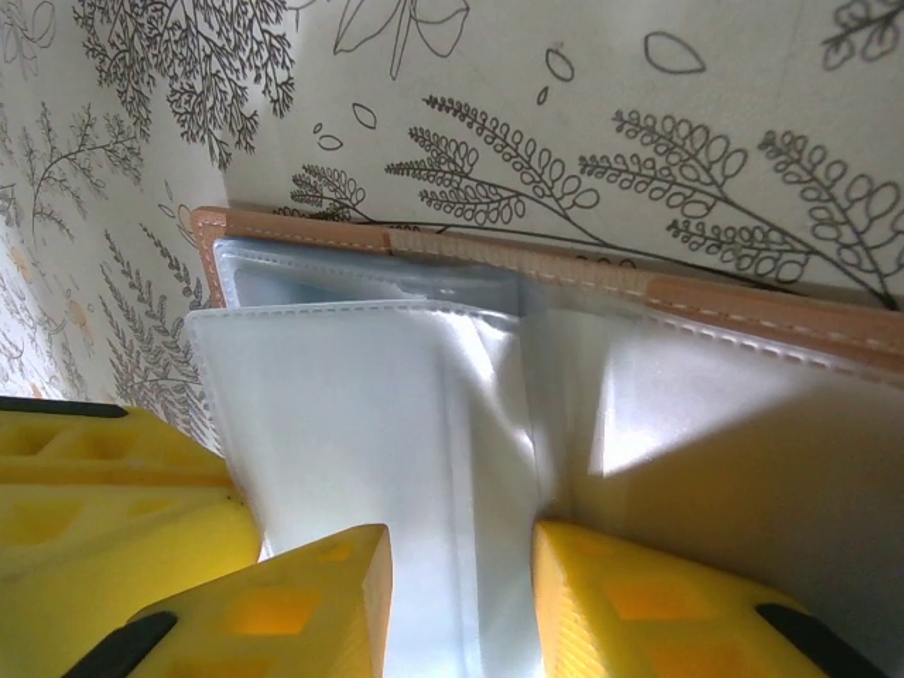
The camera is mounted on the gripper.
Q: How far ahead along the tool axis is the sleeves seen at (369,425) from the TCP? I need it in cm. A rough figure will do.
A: 1
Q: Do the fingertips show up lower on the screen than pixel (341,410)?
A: yes
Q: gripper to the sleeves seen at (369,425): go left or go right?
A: left
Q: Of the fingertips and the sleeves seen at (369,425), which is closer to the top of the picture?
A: the sleeves seen at (369,425)
